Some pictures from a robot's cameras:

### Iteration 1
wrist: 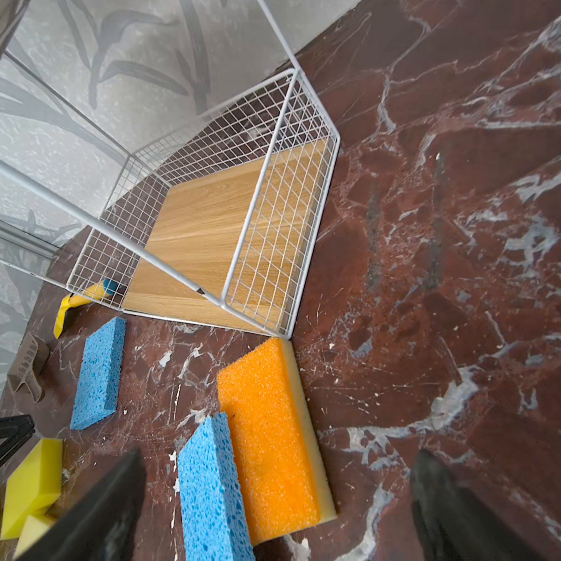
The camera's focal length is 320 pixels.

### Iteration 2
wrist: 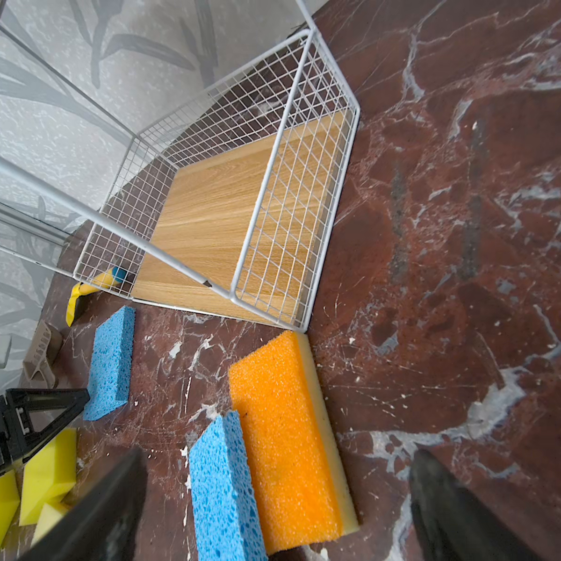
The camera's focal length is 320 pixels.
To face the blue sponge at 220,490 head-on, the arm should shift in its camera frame down.
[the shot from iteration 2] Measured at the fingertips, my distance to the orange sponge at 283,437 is 12.0 cm.
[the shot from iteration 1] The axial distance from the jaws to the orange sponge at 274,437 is 8.8 cm.
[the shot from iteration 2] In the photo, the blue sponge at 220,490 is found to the left of the gripper.
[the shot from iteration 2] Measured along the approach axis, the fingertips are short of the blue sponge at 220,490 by 6.7 cm.
